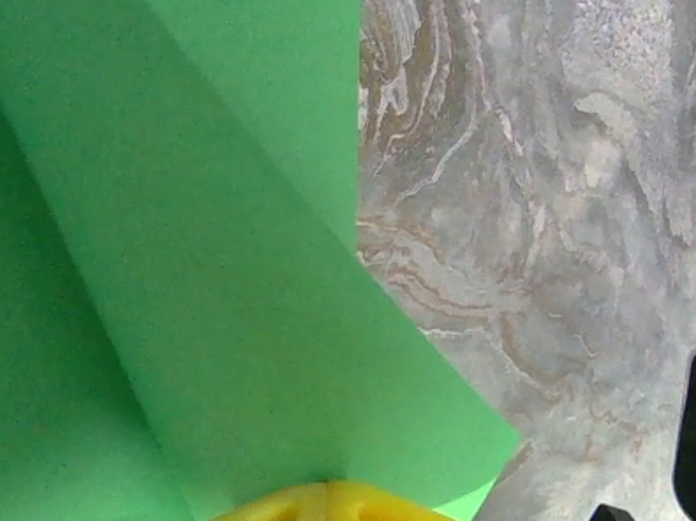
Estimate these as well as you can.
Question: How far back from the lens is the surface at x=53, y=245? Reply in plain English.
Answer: Looks like 8.8 centimetres.

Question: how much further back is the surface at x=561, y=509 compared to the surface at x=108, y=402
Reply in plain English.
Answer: Looks like 13.9 centimetres.

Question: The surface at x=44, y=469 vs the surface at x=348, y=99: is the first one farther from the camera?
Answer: no

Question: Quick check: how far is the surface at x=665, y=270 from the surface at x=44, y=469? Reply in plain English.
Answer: I get 23.4 centimetres.

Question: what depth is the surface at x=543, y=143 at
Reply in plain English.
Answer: Its depth is about 18.0 centimetres.

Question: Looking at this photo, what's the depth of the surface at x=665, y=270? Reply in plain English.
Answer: Somewhere near 26.2 centimetres.

